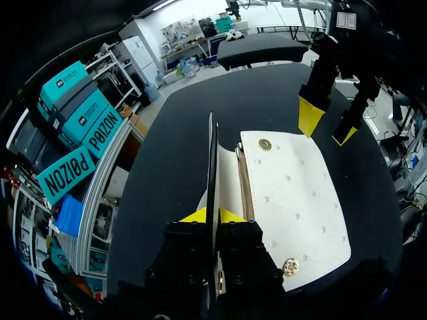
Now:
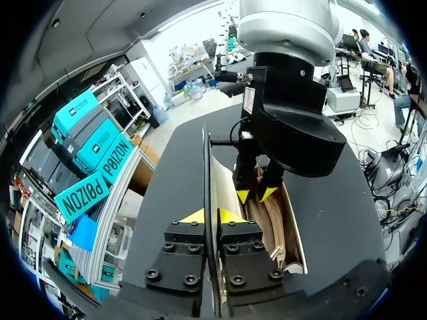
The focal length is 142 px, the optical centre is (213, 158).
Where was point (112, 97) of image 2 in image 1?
[102, 75]
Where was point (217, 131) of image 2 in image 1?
[218, 93]
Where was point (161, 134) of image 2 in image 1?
[151, 110]
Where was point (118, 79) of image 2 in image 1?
[109, 57]
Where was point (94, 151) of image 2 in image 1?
[80, 123]
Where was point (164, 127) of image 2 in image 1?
[155, 105]
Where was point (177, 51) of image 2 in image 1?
[172, 30]
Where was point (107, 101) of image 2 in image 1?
[97, 80]
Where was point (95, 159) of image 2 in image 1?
[81, 132]
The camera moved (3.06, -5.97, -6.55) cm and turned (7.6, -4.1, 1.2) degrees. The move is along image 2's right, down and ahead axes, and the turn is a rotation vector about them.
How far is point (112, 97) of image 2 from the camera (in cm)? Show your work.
Same point in image 1: (102, 75)
Lens distortion: too large to triangulate
Depth by eye ≈ 263.4 cm
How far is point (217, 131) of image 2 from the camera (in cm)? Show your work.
Same point in image 1: (218, 93)
Lens distortion: too large to triangulate
Depth by eye ≈ 55.9 cm
